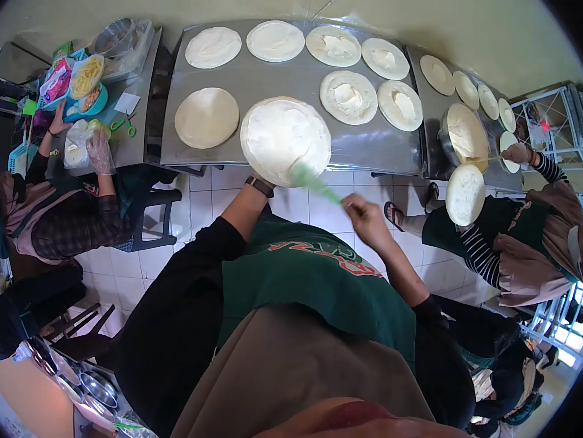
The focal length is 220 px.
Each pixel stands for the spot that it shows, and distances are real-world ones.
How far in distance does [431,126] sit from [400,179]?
2.477 feet

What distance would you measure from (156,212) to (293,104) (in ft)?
4.07

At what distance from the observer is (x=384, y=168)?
2.279 feet

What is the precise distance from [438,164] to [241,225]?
0.76m

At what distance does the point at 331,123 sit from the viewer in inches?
25.83

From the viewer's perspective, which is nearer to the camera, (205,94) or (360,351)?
(360,351)

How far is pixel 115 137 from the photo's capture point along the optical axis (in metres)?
0.54

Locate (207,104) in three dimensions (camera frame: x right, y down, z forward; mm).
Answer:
(-251, -351, 584)

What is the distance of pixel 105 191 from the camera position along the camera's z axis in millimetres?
518

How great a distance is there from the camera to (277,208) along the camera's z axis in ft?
4.33

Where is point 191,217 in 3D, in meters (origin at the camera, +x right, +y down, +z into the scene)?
(-0.636, -0.008, 1.321)

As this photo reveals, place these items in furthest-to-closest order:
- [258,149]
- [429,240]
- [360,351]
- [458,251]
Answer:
[429,240] > [458,251] > [258,149] > [360,351]

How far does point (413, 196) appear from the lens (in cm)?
140.0

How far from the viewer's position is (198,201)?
1321 millimetres

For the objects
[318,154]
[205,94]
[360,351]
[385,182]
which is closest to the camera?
[360,351]

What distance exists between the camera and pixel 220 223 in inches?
16.23

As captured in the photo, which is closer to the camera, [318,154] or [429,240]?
[318,154]

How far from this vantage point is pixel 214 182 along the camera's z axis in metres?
1.31

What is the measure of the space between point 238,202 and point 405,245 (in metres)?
1.45

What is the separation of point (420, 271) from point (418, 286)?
1.40m

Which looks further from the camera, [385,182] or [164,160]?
[385,182]

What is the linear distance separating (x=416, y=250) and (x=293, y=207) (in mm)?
982

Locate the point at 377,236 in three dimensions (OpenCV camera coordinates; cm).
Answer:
(15.8, 3.1, 38.7)
